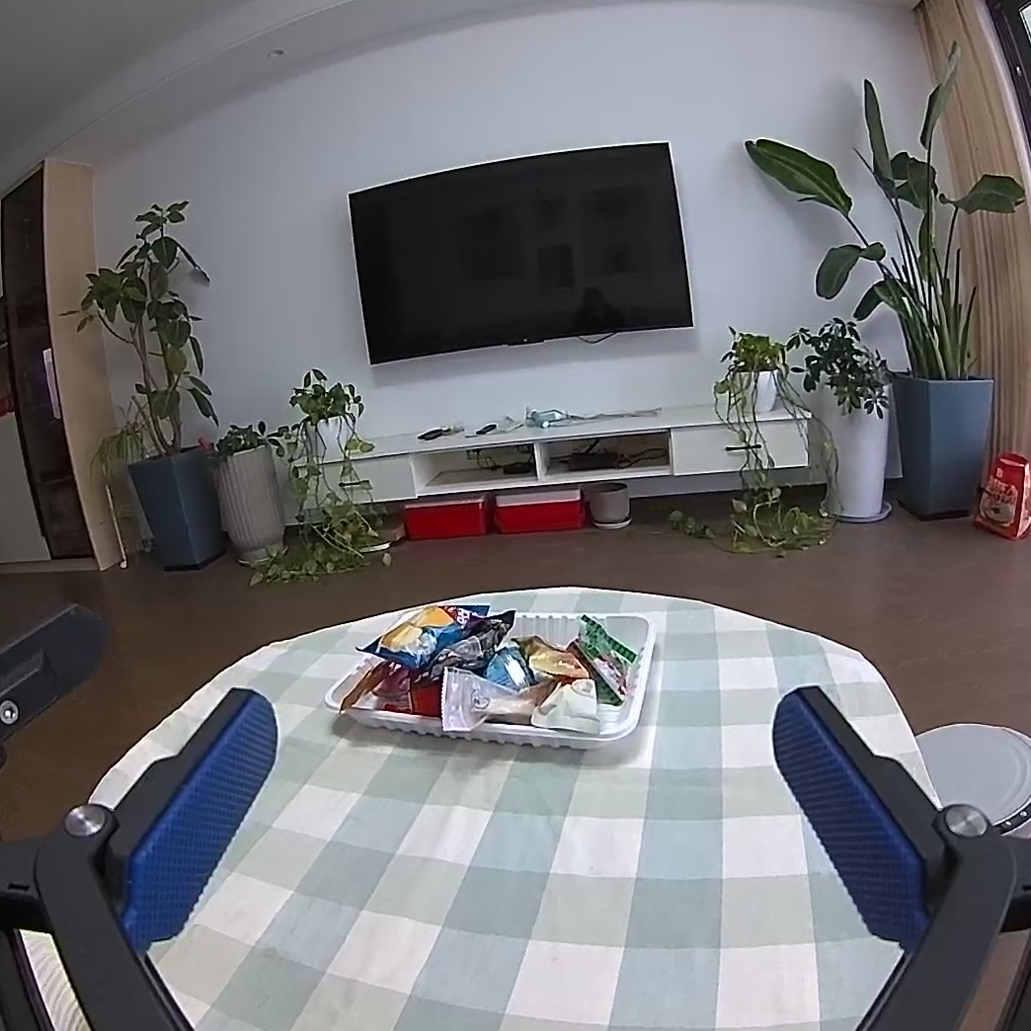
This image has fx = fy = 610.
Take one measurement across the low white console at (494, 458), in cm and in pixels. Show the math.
Actual size ≈ 152.7 cm
Edges: (327, 473), (737, 437)
Size in pixels = √((737 - 327)² + (473 - 437)²) = 412 px
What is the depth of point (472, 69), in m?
1.959
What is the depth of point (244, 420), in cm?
250.3
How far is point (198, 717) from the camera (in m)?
0.529
